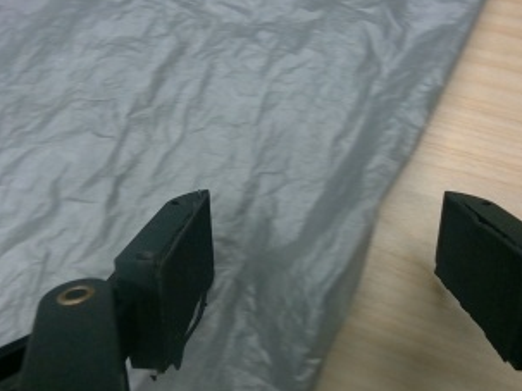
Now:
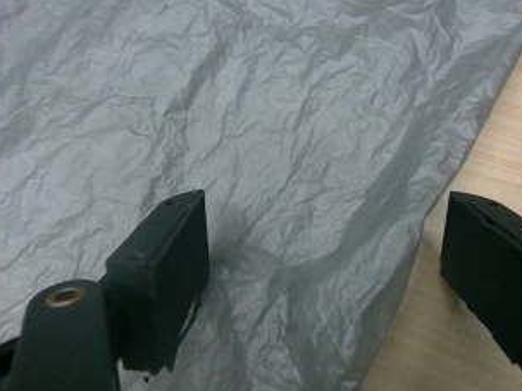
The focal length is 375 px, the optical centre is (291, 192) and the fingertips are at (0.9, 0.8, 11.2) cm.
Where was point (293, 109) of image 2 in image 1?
[254, 104]
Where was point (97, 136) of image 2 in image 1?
[61, 141]
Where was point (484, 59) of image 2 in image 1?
[434, 48]
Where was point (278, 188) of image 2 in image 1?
[242, 181]
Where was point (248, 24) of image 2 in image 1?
[207, 23]
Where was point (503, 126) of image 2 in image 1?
[451, 116]
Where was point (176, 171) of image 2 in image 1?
[140, 168]
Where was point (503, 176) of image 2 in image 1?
[453, 164]
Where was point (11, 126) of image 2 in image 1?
out of view
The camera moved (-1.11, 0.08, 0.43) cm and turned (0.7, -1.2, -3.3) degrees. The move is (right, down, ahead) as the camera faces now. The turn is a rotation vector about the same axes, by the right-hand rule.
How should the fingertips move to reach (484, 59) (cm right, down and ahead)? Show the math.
Match in image 1: (434, 48)
Lens distortion: small
Corrected for the turn = (434, 48) rotated by (-0.7, 1.2, 3.3) degrees = (450, 61)
Parallax in x = 450 − 484 = -34 px
Pixels from centre = 450 − 291 = 159 px
Depth = (focal length × move right − pixels from centre × move ahead) / parallax = (375 × (-1.11) − 159 × 0.43) / (-34) = (-416.25 − 68.37) / (-34) = -484.62 / (-34) = 14.3 cm
Right of the camera = (x − centre x) × depth / focal length = (484 − 291) × 14.3 / 375 = 7.4 cm
Down from the camera = (y − centre y) × depth / focal length = (59 − 192) × 14.3 / 375 = -5.1 cm
Offset = (right, down, depth) − fingertips = (7.4, -5.1, 14.3) − (0.9, 0.8, 11.2) = (6.5, -5.9, 3.1) cm
Between the fingers? no
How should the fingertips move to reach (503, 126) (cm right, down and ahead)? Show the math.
Match in image 1: (451, 116)
Lens distortion: small
Corrected for the turn = (451, 116) rotated by (-0.7, 1.2, 3.3) degrees = (464, 130)
Parallax in x = 464 − 503 = -39 px
Pixels from centre = 464 − 291 = 173 px
Depth = (focal length × move right − pixels from centre × move ahead) / parallax = (375 × (-1.11) − 173 × 0.43) / (-39) = (-416.25 − 74.39) / (-39) = -490.64 / (-39) = 12.6 cm
Right of the camera = (x − centre x) × depth / focal length = (503 − 291) × 12.6 / 375 = 7.1 cm
Down from the camera = (y − centre y) × depth / focal length = (126 − 192) × 12.6 / 375 = -2.2 cm
Offset = (right, down, depth) − fingertips = (7.1, -2.2, 12.6) − (0.9, 0.8, 11.2) = (6.2, -3.0, 1.4) cm
Between the fingers? no
